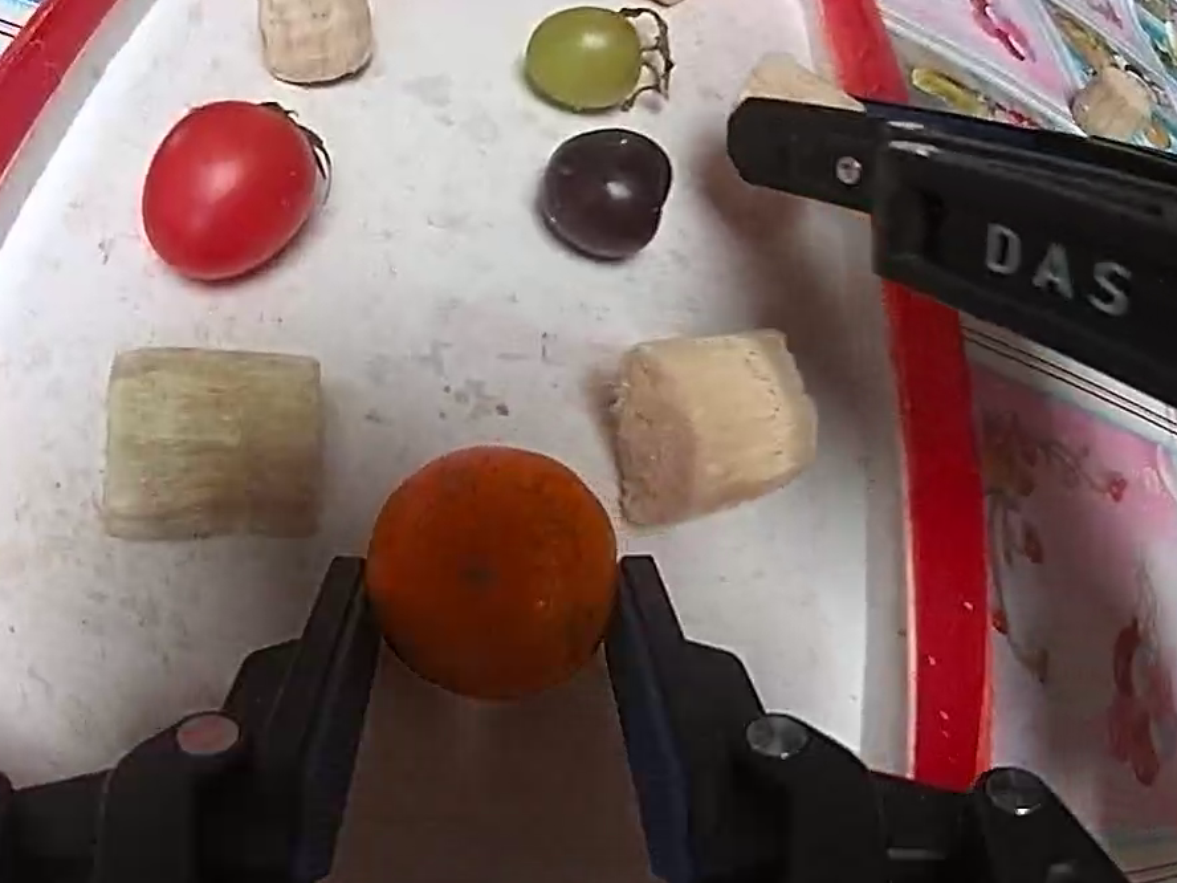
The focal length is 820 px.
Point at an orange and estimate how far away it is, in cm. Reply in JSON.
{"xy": [492, 578], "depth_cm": 10.0}
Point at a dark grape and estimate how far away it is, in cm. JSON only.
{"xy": [603, 194], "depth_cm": 15.5}
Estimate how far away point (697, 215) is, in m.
0.185
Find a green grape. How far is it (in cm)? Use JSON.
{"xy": [582, 57], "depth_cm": 17.6}
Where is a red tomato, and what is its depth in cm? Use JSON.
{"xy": [227, 187], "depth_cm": 13.1}
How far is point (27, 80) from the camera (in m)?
0.139
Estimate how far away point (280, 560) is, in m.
0.128
